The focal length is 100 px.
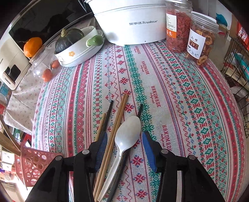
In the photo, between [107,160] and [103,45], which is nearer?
[107,160]

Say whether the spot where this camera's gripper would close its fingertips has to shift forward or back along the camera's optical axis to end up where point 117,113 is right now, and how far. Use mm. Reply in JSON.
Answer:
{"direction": "forward", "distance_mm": 26}

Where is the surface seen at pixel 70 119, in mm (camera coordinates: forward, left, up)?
(175, 113, -21)

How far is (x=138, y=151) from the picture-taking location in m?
0.127

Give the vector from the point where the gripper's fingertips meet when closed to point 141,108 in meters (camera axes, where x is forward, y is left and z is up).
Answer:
(0.021, -0.026, 0.038)

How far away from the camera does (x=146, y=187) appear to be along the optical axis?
10.1 centimetres

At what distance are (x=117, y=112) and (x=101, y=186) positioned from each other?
0.130 metres

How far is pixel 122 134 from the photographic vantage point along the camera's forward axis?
0.125 metres

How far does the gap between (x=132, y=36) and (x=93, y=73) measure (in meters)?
0.131

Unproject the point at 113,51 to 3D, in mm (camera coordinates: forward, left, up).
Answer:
(228, 31, 160)

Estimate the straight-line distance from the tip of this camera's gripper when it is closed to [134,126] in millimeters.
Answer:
18

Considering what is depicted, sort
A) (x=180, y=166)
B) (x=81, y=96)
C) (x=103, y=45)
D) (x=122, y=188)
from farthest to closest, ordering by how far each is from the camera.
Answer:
(x=103, y=45)
(x=81, y=96)
(x=122, y=188)
(x=180, y=166)

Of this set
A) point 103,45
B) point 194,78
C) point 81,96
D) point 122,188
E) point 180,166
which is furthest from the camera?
point 103,45

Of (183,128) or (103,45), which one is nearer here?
(183,128)

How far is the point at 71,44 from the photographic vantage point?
0.183 m

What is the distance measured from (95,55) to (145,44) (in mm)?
149

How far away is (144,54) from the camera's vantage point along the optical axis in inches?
7.77

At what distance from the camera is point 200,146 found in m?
0.104

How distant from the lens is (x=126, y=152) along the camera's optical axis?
0.426 feet

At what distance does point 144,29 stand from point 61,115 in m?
0.274

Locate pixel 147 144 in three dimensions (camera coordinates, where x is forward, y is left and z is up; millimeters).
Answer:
(93, -24, -36)

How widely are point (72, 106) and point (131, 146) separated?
149mm

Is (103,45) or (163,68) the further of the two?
(103,45)

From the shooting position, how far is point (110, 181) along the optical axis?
0.112 m

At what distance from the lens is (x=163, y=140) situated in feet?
0.408

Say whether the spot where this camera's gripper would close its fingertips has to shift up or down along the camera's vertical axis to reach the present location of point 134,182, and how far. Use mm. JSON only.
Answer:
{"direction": "down", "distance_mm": 70}

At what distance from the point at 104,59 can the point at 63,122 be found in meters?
0.185
